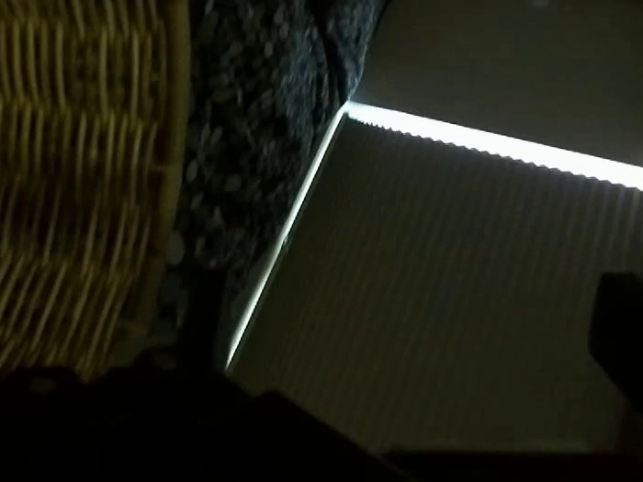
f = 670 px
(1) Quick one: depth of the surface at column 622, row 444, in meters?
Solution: 0.938 meters
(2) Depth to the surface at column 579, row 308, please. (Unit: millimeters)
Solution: 1038 millimeters
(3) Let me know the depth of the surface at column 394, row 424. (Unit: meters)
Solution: 0.996 meters
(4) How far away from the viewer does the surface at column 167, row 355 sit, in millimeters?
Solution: 116 millimeters
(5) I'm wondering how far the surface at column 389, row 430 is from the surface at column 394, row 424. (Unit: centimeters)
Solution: 1.0 centimeters
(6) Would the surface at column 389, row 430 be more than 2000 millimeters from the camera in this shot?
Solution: no
